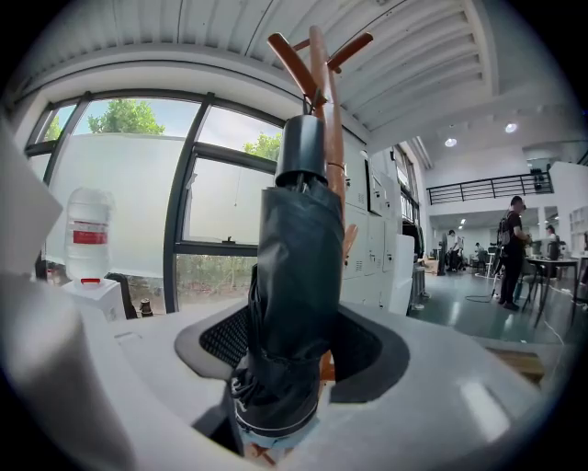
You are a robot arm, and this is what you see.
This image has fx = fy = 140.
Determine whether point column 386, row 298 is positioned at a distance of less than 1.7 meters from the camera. yes
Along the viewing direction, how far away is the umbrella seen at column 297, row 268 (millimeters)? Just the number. 78
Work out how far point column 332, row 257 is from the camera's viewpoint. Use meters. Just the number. 0.083
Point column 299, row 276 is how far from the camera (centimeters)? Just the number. 7.8
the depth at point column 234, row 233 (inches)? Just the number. 44.7
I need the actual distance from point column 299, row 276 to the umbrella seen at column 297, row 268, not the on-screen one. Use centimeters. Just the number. 0.5
